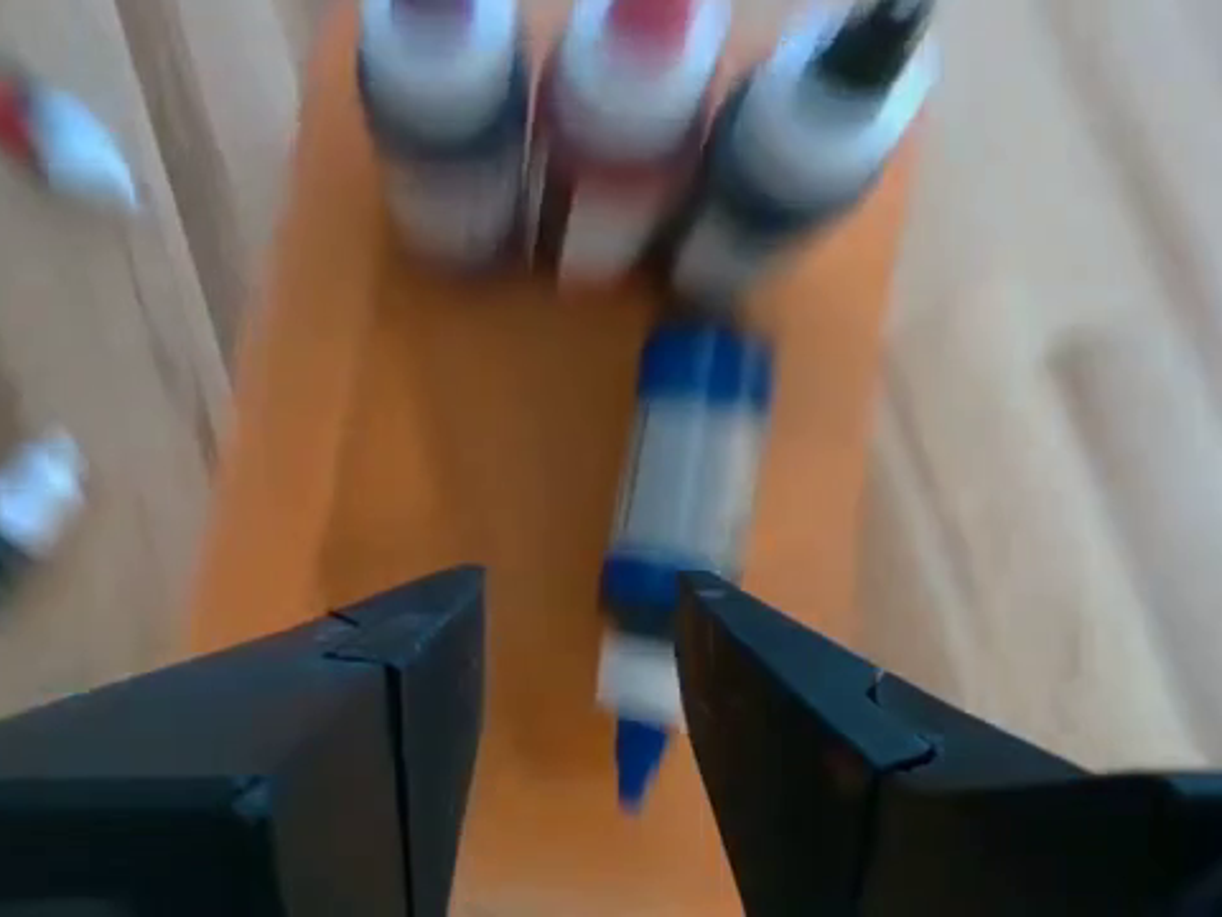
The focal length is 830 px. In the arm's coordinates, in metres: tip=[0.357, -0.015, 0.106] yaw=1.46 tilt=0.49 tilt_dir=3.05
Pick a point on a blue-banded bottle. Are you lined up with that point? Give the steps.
Blue-banded bottle: pixel (675, 548)
Spot straight below the gripper: (557, 584)
Gap right in the image ≈ 0.026 m
Gap up in the image ≈ 0.009 m
Image right, in the arm's axes = (cos(yaw), sin(yaw)) = (cos(1.46), sin(1.46)) = (0.111, 0.994)
Image up, in the arm's axes = (-sin(yaw), cos(yaw)) = (-0.994, 0.111)
Move = gap right × image right + gap up × image up = 0.026 × (0.111, 0.994) + 0.009 × (-0.994, 0.111) = (-0.006, 0.027) m
New position = tip + move = (0.357, -0.015) + (-0.006, 0.027) = (0.351, 0.012) m
Distance to move = √((-0.006)² + 0.027²) = 0.028 m
Lined up (within 0.02 m)? 0.028 ≥ 0.02, so no
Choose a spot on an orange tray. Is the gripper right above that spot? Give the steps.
Orange tray: pixel (446, 459)
Spot straight below the gripper: (557, 584)
Gap right in the image ≈ -0.031 m
Gap up in the image ≈ 0.034 m
Image right, in the arm's axes = (cos(yaw), sin(yaw)) = (cos(1.46), sin(1.46)) = (0.111, 0.994)
Image up, in the arm's axes = (-sin(yaw), cos(yaw)) = (-0.994, 0.111)
Move = gap right × image right + gap up × image up = -0.031 × (0.111, 0.994) + 0.034 × (-0.994, 0.111) = (-0.037, -0.027) m
New position = tip + move = (0.357, -0.015) + (-0.037, -0.027) = (0.320, -0.042) m
Distance to move = √((-0.037)² + (-0.027)²) = 0.046 m
Lined up (within 0.02 m)? 0.046 ≥ 0.02, so no
